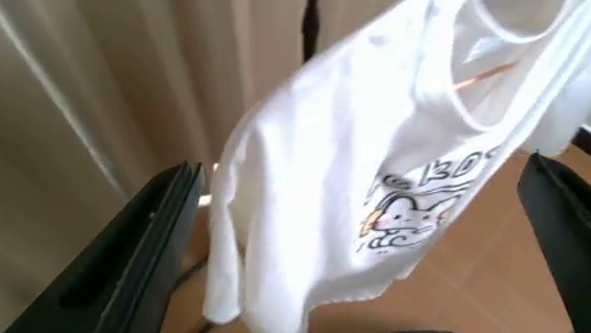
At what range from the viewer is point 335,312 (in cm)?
131.7

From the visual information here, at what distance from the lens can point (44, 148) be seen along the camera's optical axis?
89.8 cm

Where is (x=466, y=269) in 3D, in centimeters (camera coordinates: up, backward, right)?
(-34.5, -140.8, 57.7)

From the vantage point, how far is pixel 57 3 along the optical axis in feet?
2.42

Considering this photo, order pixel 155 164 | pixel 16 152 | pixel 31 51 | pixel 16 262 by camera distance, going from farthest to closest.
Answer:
pixel 155 164, pixel 16 262, pixel 16 152, pixel 31 51

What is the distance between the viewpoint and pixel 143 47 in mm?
905

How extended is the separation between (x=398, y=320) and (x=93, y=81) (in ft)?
3.47

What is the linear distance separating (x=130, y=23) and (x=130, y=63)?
4.40 inches

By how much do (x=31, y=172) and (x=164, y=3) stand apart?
438 mm

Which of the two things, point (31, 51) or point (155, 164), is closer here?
point (31, 51)

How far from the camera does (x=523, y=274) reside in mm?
1399

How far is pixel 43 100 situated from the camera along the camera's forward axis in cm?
81.4

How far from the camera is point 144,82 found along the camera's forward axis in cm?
99.8

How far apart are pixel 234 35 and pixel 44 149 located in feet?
1.54

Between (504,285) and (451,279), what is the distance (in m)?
0.18

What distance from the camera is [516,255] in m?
1.43

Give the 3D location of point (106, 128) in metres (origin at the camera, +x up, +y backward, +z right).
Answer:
(0.080, -0.963, -0.398)

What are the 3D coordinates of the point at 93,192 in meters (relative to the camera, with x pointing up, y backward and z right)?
(-0.065, -1.082, -0.483)

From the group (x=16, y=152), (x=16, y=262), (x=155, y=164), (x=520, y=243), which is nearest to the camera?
(x=16, y=152)

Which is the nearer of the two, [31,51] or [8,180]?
[31,51]

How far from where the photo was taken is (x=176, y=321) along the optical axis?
51.21 inches

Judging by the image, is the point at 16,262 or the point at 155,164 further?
the point at 155,164

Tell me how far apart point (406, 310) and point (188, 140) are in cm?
83.9
